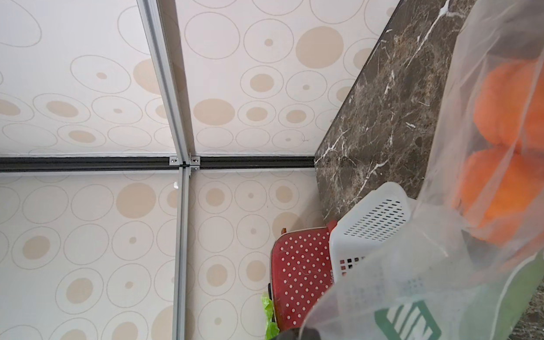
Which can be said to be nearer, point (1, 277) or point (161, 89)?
point (161, 89)

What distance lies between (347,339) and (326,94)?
0.71 meters

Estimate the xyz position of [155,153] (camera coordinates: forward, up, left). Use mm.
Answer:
(902, 45, 339)

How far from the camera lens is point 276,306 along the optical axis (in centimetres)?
64.8

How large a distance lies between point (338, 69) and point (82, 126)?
63.9 centimetres

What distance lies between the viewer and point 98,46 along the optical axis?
58.2 cm

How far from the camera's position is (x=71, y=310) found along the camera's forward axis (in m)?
0.75

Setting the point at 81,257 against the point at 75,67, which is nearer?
the point at 75,67

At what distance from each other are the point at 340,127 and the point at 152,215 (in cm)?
57.6

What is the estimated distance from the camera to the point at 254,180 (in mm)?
977

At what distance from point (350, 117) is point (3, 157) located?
3.002 feet

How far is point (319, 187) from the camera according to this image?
0.90 m

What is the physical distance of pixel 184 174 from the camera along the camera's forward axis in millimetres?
909

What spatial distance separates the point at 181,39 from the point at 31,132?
47.4 centimetres

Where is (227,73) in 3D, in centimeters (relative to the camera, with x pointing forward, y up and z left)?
(67.5, 20.0, 9.7)

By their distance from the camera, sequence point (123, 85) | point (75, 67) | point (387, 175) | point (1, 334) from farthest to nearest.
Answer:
1. point (1, 334)
2. point (123, 85)
3. point (75, 67)
4. point (387, 175)

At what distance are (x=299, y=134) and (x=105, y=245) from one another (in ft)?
1.99

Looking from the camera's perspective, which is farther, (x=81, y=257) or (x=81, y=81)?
(x=81, y=257)

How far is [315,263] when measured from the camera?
2.244 feet

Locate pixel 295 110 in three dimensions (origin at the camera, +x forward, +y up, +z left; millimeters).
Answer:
(804, 150, -67)

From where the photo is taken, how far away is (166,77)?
611 mm

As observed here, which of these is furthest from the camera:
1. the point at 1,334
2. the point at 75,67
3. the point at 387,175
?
the point at 1,334

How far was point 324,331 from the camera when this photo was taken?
0.319 ft
